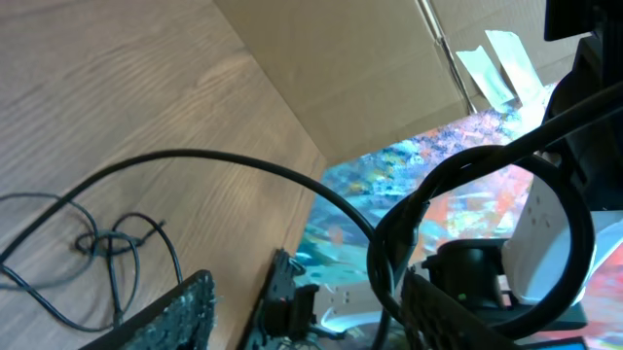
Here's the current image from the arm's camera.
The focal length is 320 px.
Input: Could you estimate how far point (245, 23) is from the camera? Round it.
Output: Around 81 cm
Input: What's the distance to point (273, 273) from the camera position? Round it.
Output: Around 64 cm
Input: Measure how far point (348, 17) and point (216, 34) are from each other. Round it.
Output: Around 32 cm
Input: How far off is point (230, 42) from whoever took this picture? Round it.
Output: Around 80 cm
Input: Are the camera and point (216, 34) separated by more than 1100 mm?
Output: Nope
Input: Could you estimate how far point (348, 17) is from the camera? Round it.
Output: Around 74 cm
